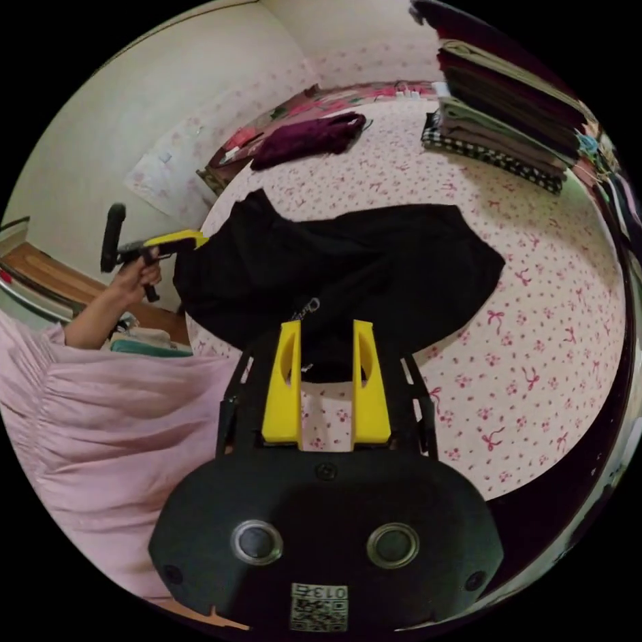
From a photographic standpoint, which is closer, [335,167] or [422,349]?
[422,349]

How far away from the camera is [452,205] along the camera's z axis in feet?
0.837

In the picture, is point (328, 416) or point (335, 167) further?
point (335, 167)

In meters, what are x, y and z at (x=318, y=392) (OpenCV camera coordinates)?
(-0.003, 0.104, 0.269)

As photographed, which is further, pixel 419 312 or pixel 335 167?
pixel 335 167

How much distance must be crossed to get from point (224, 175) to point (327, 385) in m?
2.181

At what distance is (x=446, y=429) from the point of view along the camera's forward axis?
0.188 m

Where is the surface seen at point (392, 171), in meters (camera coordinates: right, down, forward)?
(0.166, -0.352, 0.352)

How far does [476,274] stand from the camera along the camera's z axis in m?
0.215

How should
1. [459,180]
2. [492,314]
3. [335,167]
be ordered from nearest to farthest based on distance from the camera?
[492,314], [459,180], [335,167]

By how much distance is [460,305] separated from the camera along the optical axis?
215mm

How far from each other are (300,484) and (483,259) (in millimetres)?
339

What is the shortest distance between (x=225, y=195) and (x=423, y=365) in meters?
0.914

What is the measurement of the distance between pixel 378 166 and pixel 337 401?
0.524m

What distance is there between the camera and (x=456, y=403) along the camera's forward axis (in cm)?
19.3

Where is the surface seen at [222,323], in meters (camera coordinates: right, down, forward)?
(-0.213, 0.004, 0.383)

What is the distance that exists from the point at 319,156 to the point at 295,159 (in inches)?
4.18

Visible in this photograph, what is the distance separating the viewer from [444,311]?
0.224 metres

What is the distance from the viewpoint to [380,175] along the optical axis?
360mm

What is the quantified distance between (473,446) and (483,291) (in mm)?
212

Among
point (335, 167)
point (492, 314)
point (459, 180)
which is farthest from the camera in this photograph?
point (335, 167)

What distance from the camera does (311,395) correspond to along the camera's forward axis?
0.892 ft

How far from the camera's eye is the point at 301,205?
41.8 centimetres
